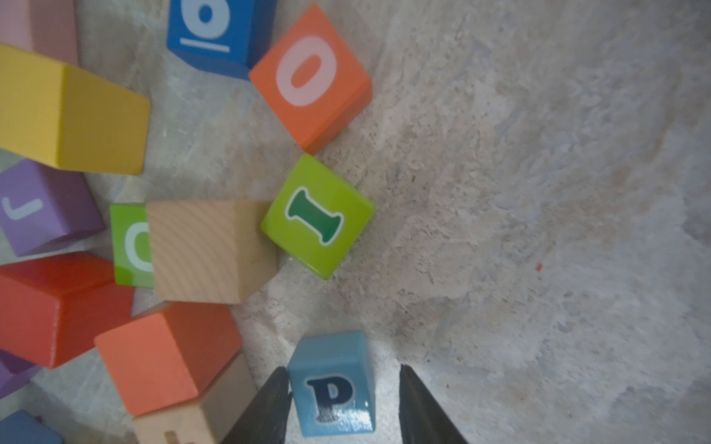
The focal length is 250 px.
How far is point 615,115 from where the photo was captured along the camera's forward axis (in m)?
0.080

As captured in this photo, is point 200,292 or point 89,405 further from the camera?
point 89,405

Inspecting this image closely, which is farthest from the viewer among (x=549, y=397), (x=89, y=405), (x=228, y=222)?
(x=89, y=405)

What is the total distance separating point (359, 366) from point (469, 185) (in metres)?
0.070

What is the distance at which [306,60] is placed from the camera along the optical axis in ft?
0.250

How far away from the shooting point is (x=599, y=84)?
79 mm

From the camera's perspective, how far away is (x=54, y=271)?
3.72 inches

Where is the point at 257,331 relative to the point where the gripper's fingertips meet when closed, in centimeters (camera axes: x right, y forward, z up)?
(-3.9, 1.2, 1.0)

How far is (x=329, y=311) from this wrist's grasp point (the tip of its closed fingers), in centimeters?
2.2

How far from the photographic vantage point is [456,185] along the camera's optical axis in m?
0.089

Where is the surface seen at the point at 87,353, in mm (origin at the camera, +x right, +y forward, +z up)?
(-126, 120, -56)

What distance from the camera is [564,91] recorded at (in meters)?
0.080

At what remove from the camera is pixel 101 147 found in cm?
8.7

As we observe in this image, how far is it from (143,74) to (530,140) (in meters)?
0.146

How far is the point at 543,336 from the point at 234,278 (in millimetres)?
112

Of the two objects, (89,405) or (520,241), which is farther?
(89,405)

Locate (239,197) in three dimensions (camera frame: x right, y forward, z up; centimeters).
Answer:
(-4.4, 10.0, 1.3)

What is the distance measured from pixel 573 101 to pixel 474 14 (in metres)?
0.041

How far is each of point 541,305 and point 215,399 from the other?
0.125 meters

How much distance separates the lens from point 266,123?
95 millimetres

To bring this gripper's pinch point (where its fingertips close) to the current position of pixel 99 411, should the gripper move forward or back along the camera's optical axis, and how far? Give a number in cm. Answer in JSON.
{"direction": "forward", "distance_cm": 3.0}

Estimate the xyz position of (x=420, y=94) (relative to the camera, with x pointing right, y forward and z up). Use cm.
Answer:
(2.5, 8.7, 4.4)

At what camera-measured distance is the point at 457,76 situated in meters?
0.084

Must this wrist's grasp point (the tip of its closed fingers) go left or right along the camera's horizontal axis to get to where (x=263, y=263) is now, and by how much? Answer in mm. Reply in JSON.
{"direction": "left", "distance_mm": 30}

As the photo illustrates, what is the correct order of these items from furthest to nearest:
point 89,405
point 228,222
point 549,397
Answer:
point 89,405, point 549,397, point 228,222

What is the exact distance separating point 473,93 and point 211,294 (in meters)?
0.106
